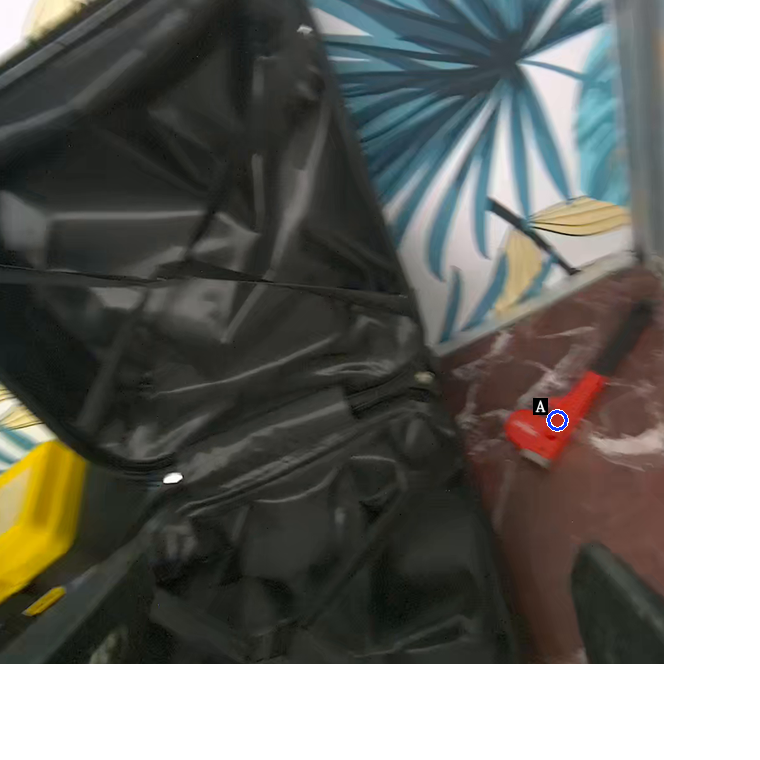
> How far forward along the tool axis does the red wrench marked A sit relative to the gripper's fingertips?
29.3 cm
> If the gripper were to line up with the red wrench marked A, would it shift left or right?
right
